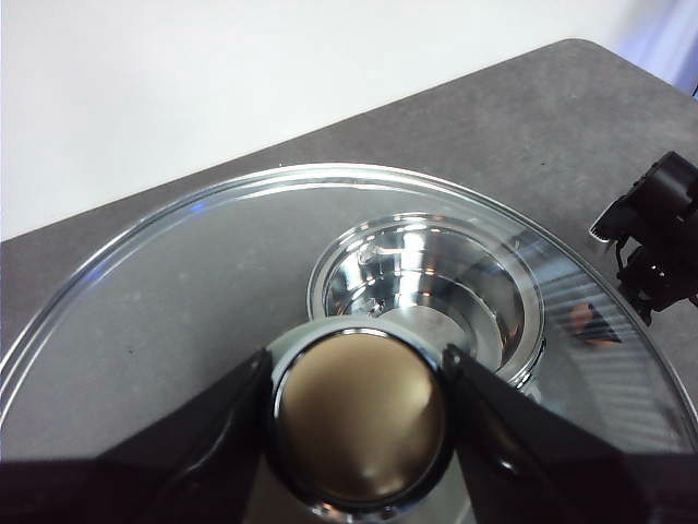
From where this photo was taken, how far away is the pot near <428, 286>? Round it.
~60 cm
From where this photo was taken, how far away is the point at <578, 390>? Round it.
~55 cm
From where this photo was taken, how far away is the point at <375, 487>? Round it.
~10 cm
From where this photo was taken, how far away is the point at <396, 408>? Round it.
~11 cm
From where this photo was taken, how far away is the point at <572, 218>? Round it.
~75 cm
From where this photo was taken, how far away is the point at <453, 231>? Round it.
~55 cm
